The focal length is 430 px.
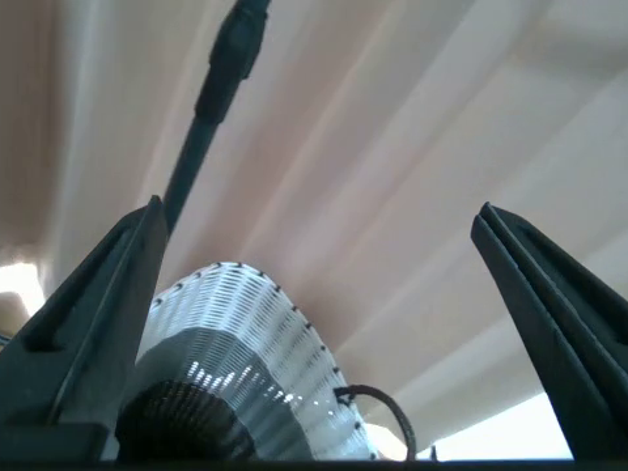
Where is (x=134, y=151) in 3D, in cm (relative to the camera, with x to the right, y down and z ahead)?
(-27.8, -13.0, 64.4)

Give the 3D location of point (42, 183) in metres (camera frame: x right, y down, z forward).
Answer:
(-0.460, -0.088, 0.697)

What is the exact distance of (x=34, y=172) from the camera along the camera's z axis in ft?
2.235

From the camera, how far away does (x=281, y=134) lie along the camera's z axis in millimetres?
596

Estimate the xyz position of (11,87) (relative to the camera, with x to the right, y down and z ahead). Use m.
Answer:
(-0.428, -0.210, 0.578)

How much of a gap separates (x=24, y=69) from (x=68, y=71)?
0.065 metres

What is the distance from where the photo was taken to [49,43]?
0.532 m

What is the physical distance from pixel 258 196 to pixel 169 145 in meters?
0.154

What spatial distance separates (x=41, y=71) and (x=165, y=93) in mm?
174

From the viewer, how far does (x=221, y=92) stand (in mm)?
324

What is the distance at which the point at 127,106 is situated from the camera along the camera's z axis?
1.936 ft

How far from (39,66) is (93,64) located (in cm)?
8.1

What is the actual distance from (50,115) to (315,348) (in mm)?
530

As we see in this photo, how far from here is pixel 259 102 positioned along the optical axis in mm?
567

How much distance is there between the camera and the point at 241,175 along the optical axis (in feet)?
2.123

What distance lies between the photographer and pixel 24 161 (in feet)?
2.186

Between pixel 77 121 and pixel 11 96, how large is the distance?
95mm

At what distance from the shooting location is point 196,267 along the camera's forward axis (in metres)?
0.721
